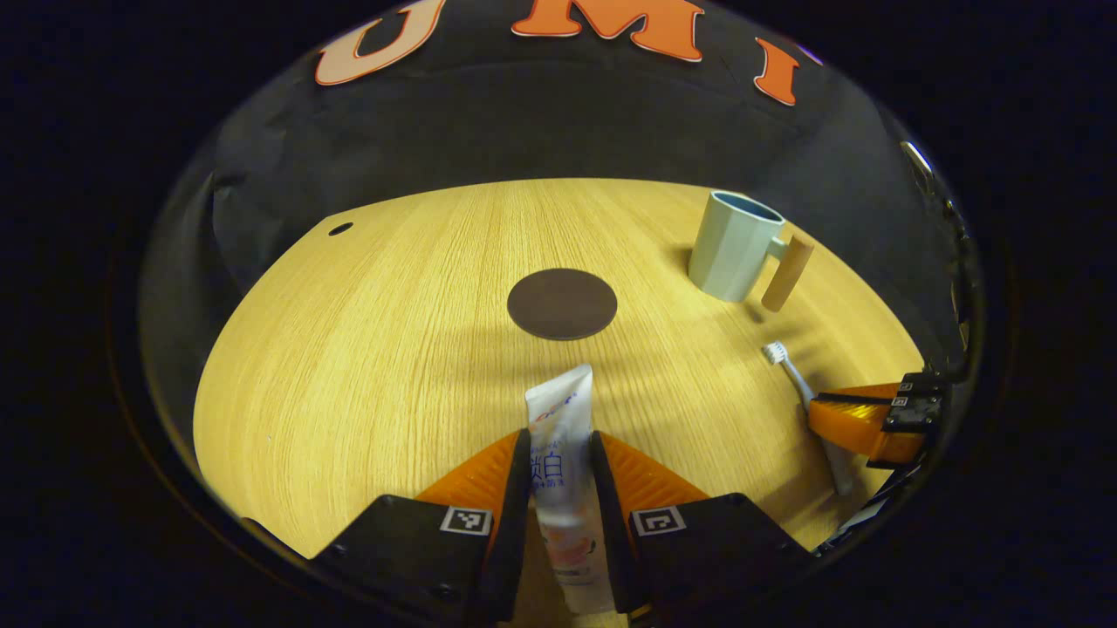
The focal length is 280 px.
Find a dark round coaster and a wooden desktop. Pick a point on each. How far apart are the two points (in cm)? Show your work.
Dark round coaster: at (563, 303), depth ≈ 23.7 cm
Wooden desktop: at (367, 349), depth ≈ 19.9 cm
Difference in the image plane ≈ 17.4 cm
Depth difference = 23.7 - 19.9 = 3.8 cm
Total distance = √(difference in the image plane² + depth difference²) = √(17.4² + 3.8²) = 17.8 cm
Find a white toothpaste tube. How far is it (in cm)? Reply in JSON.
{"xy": [560, 419], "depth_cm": 12.8}
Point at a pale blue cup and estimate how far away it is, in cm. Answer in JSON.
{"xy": [731, 245], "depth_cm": 19.6}
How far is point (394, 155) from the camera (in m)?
0.378
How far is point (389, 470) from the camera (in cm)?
12.9
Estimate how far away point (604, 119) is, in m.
0.397
